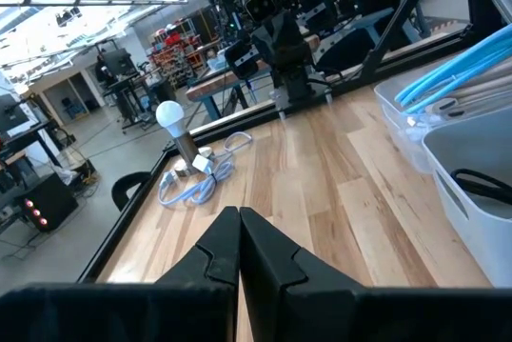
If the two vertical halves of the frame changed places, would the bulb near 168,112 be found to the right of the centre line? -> yes
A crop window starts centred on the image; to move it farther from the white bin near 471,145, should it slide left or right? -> left
